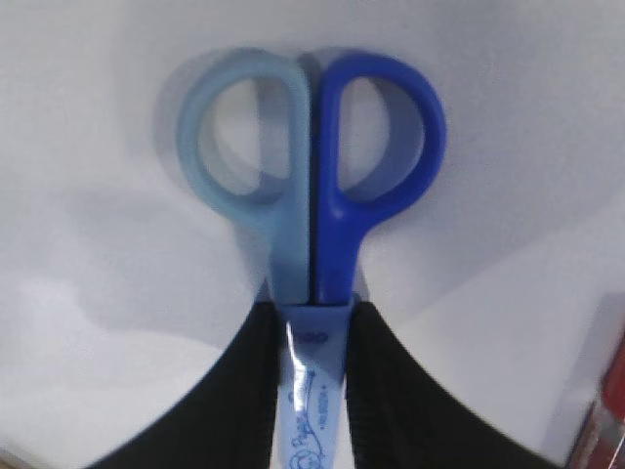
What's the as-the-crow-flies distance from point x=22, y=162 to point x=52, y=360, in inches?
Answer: approximately 2.0 inches
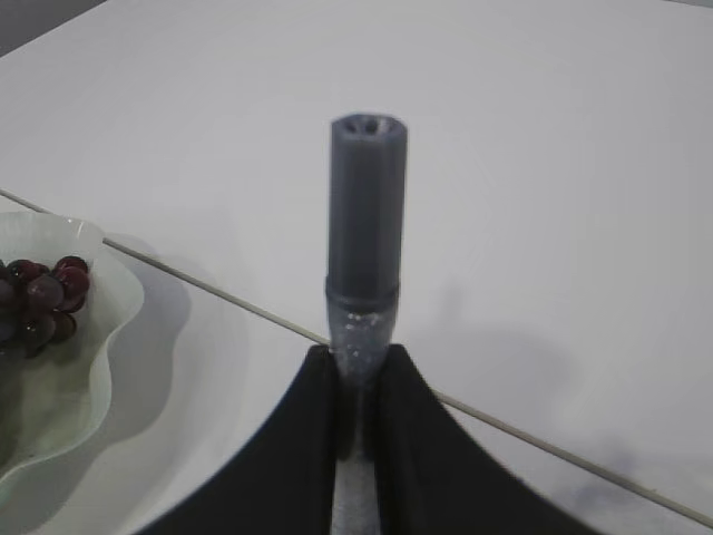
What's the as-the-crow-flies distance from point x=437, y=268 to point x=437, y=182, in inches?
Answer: approximately 3.6 inches
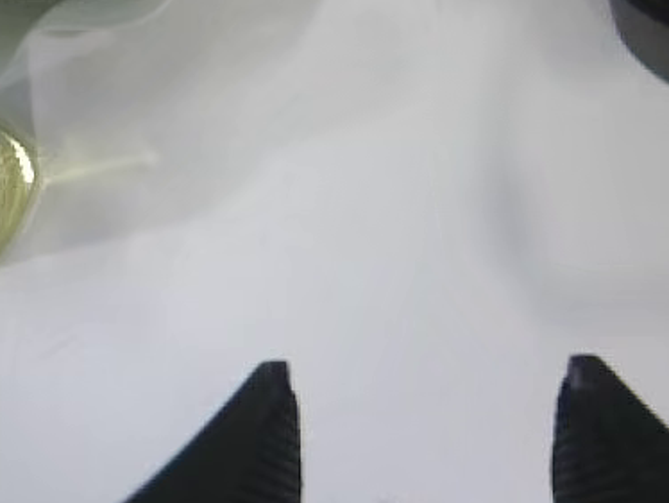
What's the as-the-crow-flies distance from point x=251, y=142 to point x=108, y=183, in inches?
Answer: approximately 2.5 inches
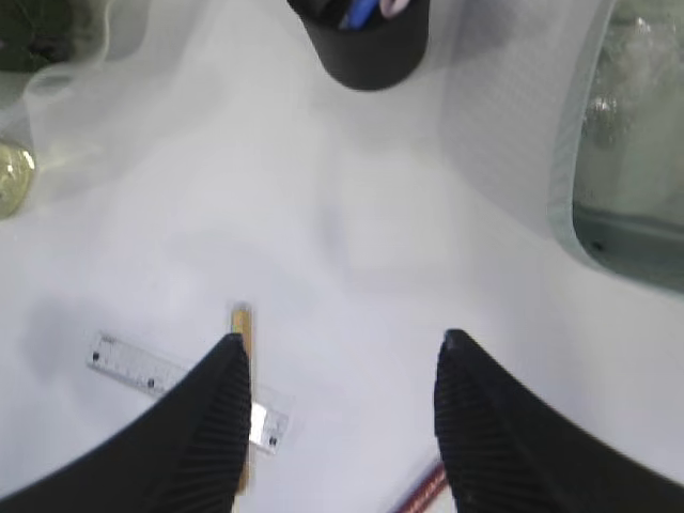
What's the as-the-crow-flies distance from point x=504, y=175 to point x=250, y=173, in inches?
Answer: approximately 7.1 inches
